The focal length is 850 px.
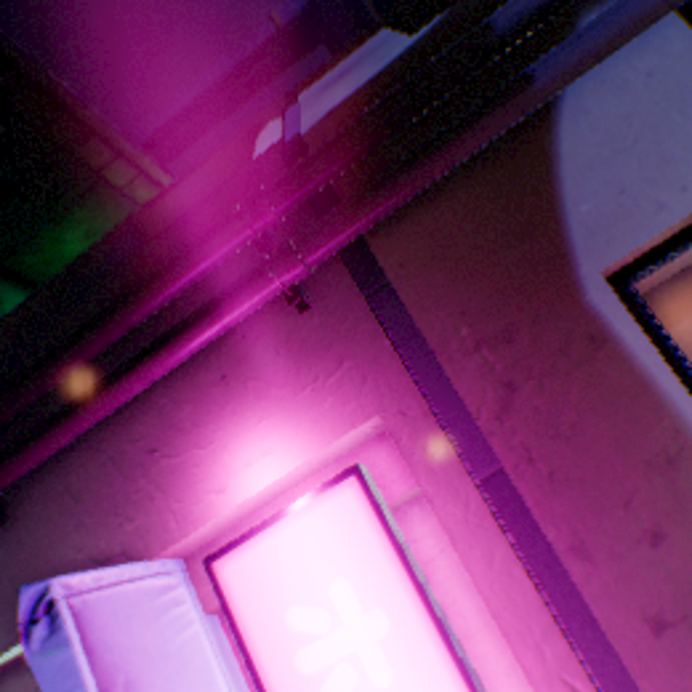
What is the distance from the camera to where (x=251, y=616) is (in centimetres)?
477

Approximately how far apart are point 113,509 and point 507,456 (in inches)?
97.2

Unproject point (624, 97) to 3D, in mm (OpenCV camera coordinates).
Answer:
(1448, -1290, 4761)

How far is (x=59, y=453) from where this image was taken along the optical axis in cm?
549

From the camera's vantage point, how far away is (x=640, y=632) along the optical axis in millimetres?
3979

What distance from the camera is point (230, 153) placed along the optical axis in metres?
8.37

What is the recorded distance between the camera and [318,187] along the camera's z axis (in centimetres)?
498

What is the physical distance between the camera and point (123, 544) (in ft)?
16.8

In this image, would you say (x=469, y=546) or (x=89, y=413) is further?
(x=89, y=413)

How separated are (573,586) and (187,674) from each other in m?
2.26

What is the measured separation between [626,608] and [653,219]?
1944 mm

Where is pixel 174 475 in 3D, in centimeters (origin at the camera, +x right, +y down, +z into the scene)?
(-107, 81, 512)

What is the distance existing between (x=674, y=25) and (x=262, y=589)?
3774mm

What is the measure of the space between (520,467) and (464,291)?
1022mm

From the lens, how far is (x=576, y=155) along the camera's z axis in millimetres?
4767

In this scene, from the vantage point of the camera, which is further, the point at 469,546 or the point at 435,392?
the point at 435,392

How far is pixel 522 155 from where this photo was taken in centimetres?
488

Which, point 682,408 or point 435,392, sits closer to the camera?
point 682,408

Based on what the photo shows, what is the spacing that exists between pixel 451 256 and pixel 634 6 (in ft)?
4.87

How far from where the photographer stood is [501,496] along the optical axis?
173 inches

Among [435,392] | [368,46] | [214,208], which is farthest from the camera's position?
[368,46]

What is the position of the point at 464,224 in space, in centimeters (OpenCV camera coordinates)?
(64, -65, 489)

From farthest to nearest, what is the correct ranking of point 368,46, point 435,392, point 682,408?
point 368,46 → point 435,392 → point 682,408
